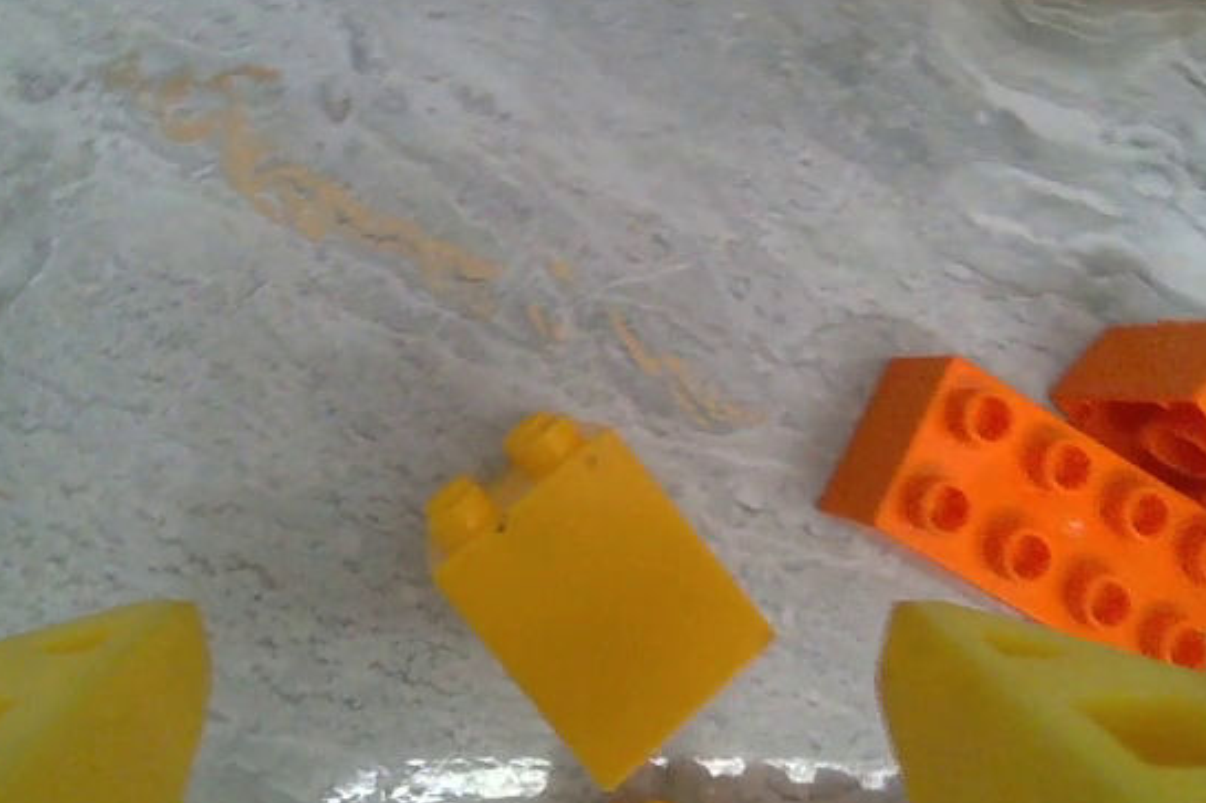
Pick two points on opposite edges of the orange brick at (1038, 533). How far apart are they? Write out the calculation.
True size ~ 2.9 cm
Edge pixels: (1004, 600), (1087, 439)
Apparent size = sqrt((1087 - 1004)**2 + (600 - 439)**2) = 181 px
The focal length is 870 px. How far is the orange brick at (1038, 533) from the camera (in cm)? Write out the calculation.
Distance = focal length * true size / apparent size = 870 * 2.9 / 181 = 13.9 cm
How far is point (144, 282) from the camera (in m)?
0.141
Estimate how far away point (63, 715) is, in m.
0.067
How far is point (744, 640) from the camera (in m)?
0.120
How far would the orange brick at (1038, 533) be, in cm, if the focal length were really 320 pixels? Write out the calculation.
Distance = focal length * true size / apparent size = 320 * 2.9 / 181 = 5.1 cm
